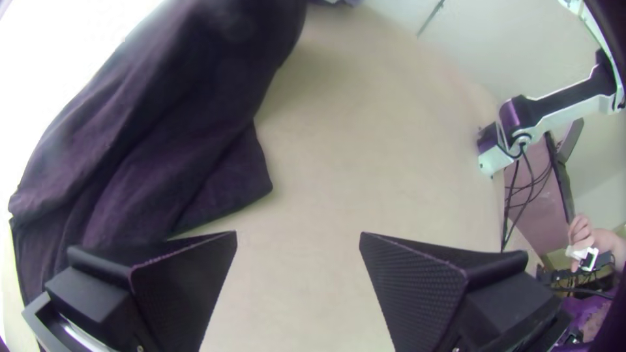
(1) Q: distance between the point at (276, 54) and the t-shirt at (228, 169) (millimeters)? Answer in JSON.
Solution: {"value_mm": 137}
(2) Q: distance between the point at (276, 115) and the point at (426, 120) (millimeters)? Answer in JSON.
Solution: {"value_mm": 234}
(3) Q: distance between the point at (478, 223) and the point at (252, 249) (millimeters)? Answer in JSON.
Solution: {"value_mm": 335}
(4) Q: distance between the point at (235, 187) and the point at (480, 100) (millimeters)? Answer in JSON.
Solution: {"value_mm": 577}
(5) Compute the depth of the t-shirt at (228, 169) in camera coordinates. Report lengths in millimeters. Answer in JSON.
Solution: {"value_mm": 215}
